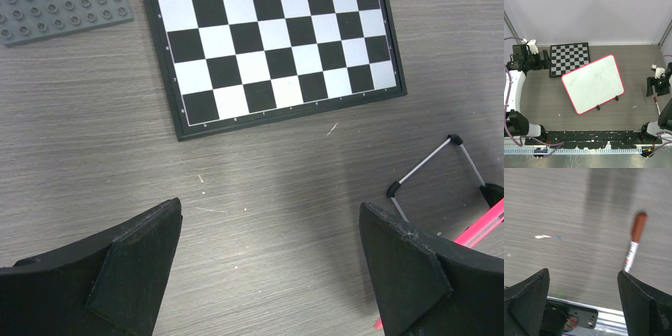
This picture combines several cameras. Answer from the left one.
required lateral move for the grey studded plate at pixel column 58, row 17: Left.
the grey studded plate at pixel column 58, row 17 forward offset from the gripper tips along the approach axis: 0.241 m.
